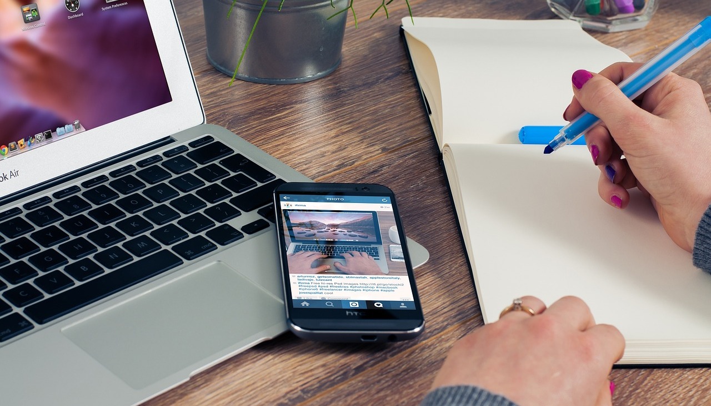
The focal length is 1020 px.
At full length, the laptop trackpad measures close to four inches.
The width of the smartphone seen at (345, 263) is three inches.
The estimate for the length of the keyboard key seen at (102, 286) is three inches.
